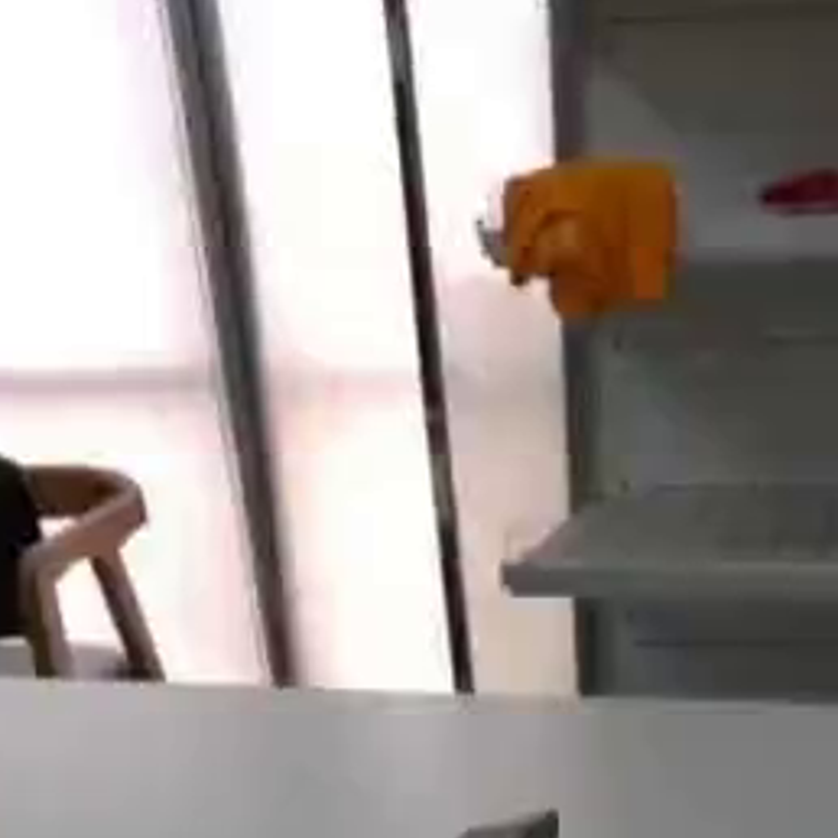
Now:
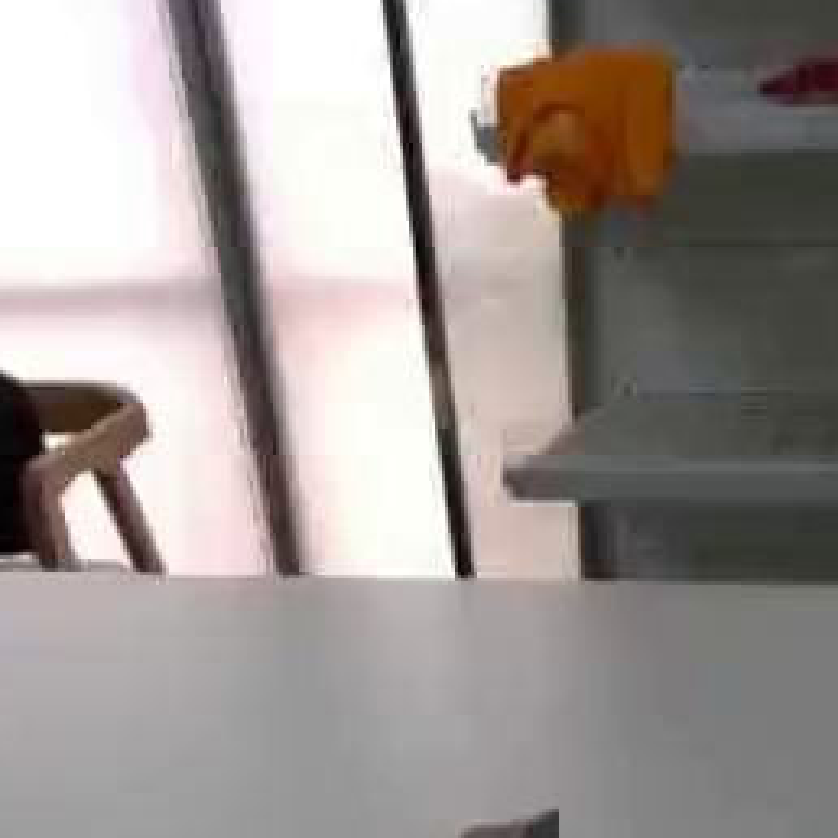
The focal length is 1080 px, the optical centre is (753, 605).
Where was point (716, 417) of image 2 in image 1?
[713, 512]
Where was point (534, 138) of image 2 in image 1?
[538, 243]
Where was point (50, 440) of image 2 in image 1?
[47, 525]
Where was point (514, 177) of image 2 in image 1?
[519, 279]
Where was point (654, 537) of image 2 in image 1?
[649, 630]
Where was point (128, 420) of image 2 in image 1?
[126, 506]
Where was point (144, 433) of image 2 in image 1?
[142, 520]
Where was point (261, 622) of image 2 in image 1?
[259, 735]
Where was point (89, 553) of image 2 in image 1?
[79, 637]
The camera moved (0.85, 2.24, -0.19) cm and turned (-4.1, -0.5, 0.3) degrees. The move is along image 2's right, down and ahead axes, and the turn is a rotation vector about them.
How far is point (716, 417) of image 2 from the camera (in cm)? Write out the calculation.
Same point in image 1: (713, 512)
Lens distortion: small
Corrected for the turn = (713, 512) rotated by (4.1, 0.5, -0.3) degrees = (721, 434)
Parallax in y = 434 - 417 = 17 px
Pixels from centre = 434 - 605 = -171 px
Depth = (focal length * move down - pixels from centre * move ahead) / parallax = (1080 * 2.24 - (-171) * (-0.19)) / 17 = (2419.2 - 32.49) / 17 = 2386.71 / 17 = 140.4 cm
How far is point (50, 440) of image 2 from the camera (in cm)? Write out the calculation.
Same point in image 1: (47, 525)
Lens distortion: too large to triangulate
Estimated depth ~ 188.6 cm
